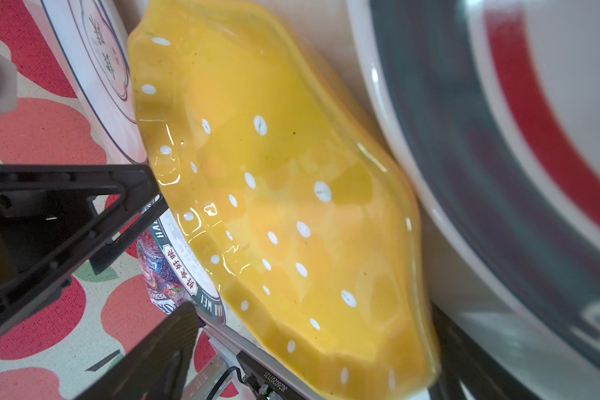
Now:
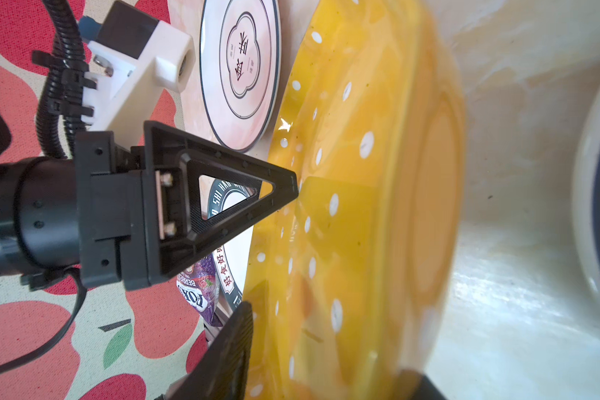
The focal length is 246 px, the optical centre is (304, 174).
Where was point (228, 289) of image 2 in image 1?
[193, 291]
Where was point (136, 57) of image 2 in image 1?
out of view
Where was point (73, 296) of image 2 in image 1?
[44, 352]
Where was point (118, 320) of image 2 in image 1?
[106, 356]
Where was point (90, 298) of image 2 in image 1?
[65, 347]
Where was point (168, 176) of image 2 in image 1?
moved
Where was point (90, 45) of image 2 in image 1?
out of view
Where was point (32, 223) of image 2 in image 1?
out of view
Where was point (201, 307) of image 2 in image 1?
hidden
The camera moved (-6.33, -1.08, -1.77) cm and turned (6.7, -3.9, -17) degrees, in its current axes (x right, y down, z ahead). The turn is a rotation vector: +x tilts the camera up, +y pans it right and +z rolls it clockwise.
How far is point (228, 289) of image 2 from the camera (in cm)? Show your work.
Same point in image 1: (193, 291)
Lens distortion: small, but non-square pixels can throw off triangulation
Estimated depth ≈ 34.5 cm
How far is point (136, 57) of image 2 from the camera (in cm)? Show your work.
Same point in image 1: out of view, so can't triangulate
Estimated depth ≈ 14.9 cm
